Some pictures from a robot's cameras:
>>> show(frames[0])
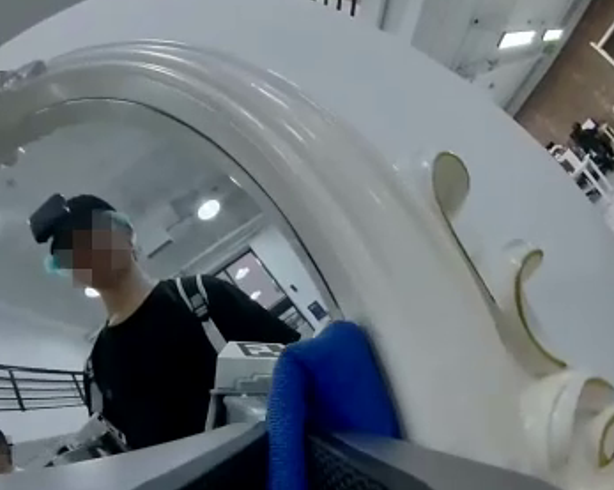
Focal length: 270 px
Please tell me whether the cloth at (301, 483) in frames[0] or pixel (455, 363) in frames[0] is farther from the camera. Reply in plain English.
My answer is pixel (455, 363) in frames[0].

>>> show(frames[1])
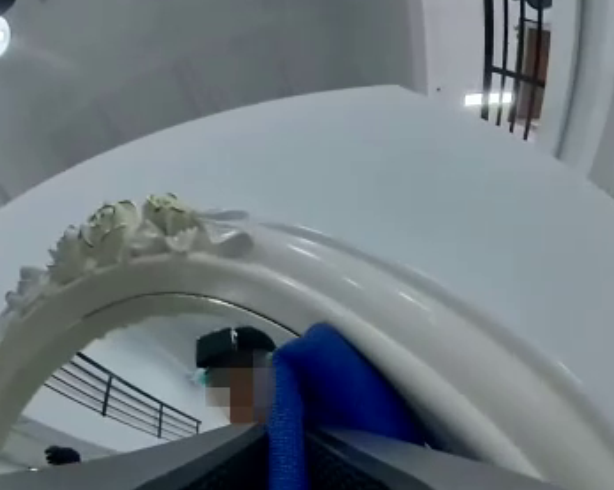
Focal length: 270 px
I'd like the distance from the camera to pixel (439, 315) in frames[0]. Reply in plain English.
Maybe 0.100 meters.

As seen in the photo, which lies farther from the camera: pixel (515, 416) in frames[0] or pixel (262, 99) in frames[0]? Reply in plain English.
The more distant is pixel (262, 99) in frames[0].

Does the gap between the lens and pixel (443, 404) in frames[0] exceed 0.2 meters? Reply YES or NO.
NO

